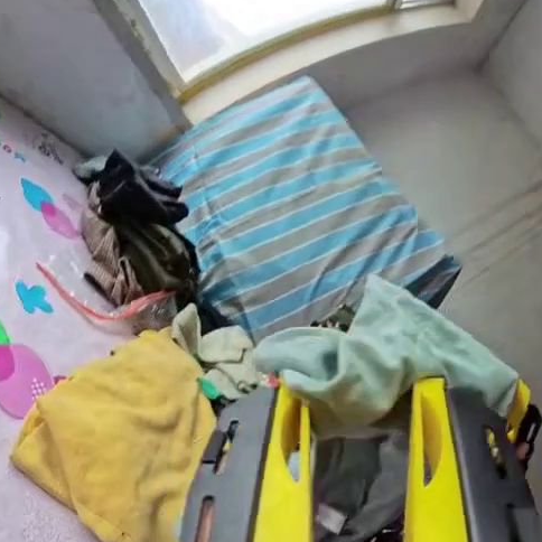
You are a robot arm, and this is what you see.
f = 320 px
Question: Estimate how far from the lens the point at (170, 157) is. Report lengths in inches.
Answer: 60

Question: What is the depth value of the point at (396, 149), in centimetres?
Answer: 214

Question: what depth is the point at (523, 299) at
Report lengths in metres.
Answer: 1.84

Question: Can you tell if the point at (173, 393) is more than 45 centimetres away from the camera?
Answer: Yes.

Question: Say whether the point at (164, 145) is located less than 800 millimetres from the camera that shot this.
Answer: No.

